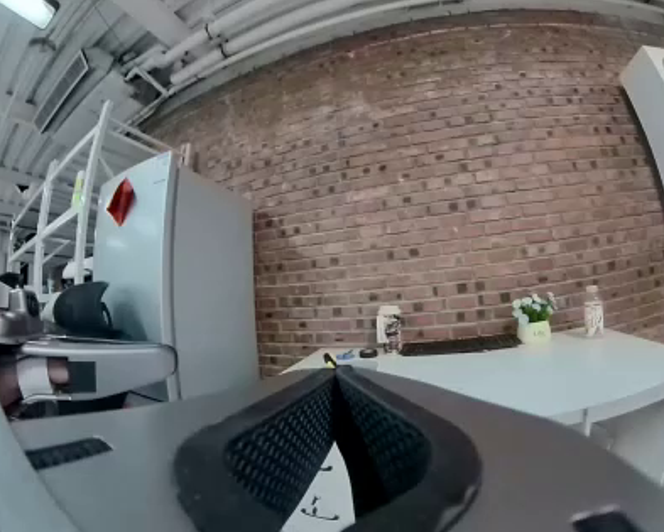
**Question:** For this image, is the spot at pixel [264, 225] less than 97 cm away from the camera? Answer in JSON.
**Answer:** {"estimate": false}

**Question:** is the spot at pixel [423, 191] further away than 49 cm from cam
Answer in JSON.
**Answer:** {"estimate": true}

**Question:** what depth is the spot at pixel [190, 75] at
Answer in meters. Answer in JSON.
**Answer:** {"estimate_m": 1.321}

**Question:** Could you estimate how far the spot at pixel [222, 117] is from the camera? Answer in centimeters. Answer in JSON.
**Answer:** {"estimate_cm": 147.6}

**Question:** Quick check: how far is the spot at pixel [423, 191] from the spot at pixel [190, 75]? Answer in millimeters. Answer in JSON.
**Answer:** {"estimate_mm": 1680}

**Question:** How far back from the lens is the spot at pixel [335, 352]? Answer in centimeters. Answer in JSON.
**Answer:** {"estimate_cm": 108.5}

